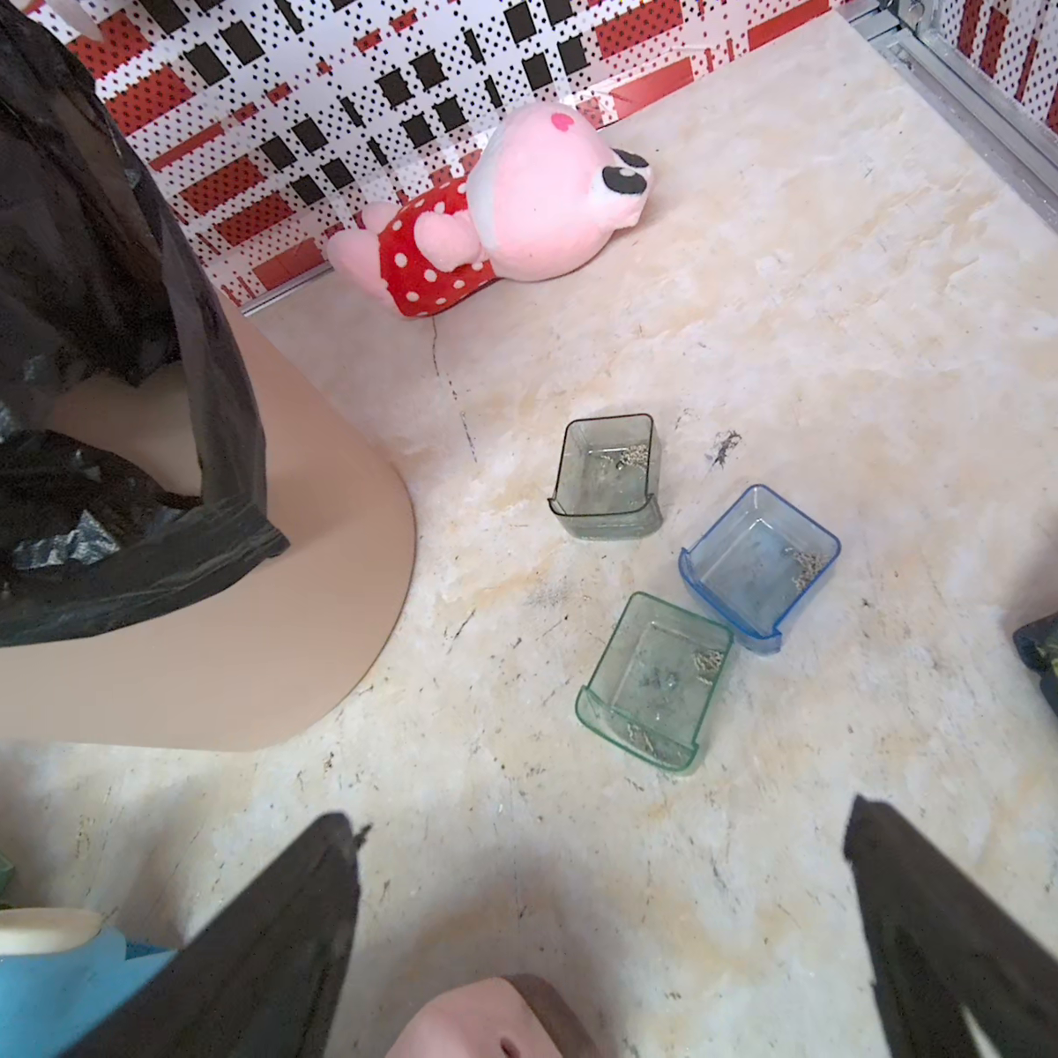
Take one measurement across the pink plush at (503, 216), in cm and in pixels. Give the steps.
Real size ≈ 17.1 cm
Opposite edges: (380, 296), (610, 148)
Size in the image = √((610 - 380)² + (296 - 148)²) = 274 px
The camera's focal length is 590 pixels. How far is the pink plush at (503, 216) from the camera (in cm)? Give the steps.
Distance = focal length · real size / size in the image = 590 · 17.1 / 274 = 36.8 cm
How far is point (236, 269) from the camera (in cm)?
55.3
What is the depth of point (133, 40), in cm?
40.9
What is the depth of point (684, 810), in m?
0.26
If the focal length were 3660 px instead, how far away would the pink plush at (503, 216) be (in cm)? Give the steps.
Distance = focal length · real size / size in the image = 3660 · 17.1 / 274 = 228.4 cm
